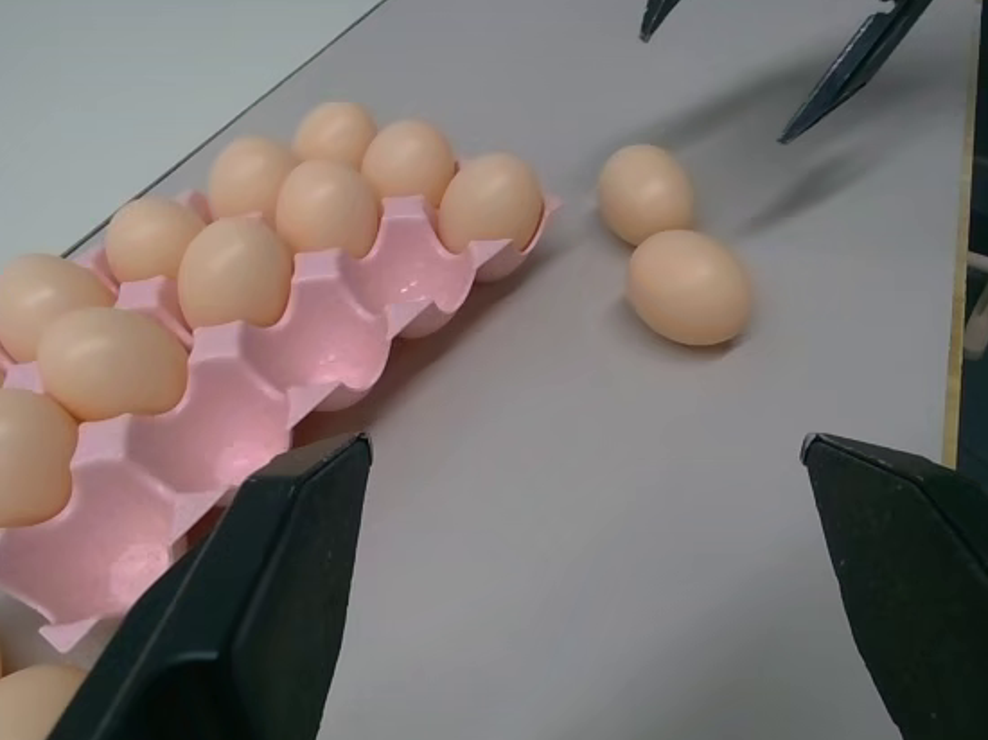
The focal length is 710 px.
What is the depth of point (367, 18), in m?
0.464
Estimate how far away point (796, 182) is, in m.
0.312
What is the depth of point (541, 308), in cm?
27.5
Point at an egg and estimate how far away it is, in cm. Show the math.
Location: (687, 288)
Endpoints: (627, 281), (750, 295)
Size in the image = sqrt((750 - 627)**2 + (295 - 281)**2) = 124 px
Physical size ~ 4.2 cm
Distance from the camera = focal length * physical size / size in the image = 710 * 4.2 / 124 = 24.0 cm
